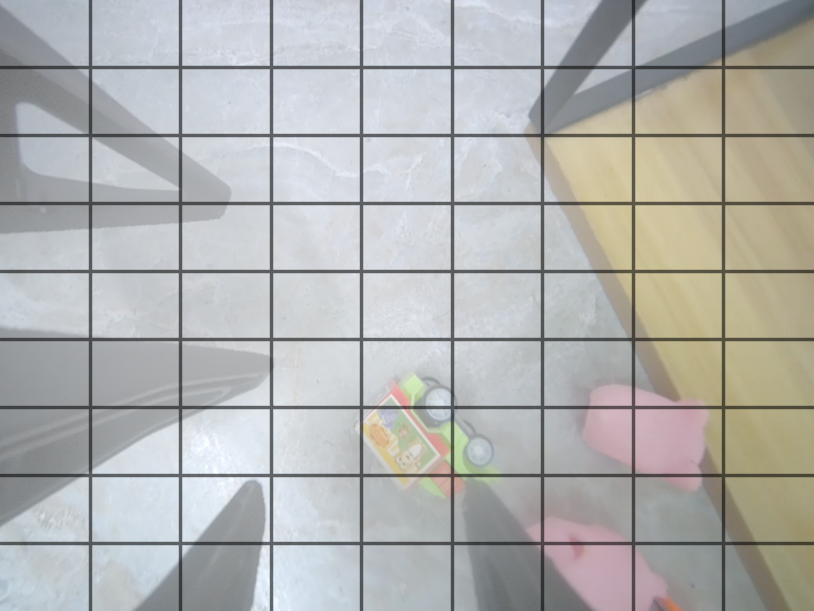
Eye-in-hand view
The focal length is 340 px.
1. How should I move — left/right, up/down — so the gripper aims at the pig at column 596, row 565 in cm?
8.7 cm right / 5.0 cm down
